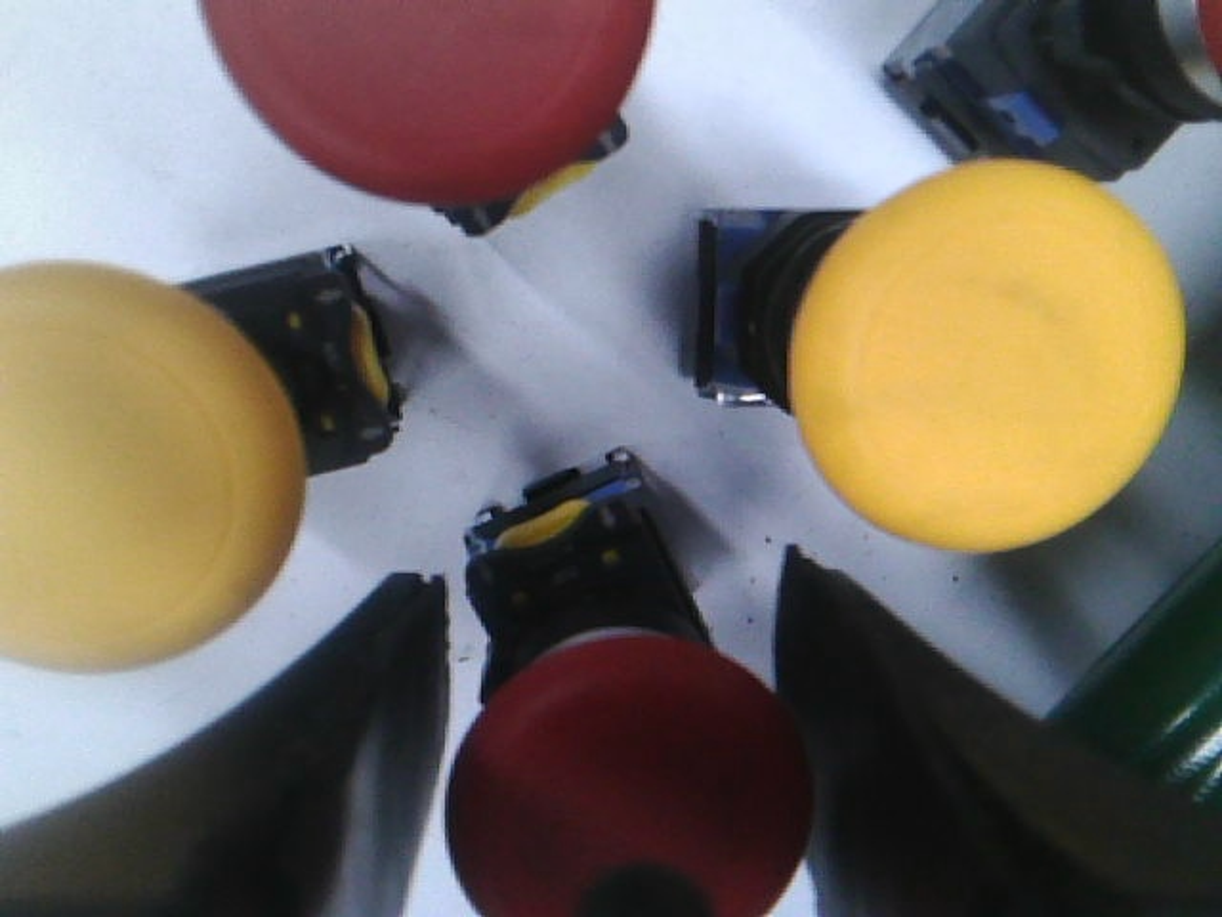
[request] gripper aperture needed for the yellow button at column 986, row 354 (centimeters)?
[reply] Around 3.8 cm
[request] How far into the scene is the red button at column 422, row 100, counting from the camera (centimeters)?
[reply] Around 7.8 cm
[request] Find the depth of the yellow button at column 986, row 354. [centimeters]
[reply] Around 8.9 cm
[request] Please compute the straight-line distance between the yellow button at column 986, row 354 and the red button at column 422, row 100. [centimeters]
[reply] Around 5.6 cm
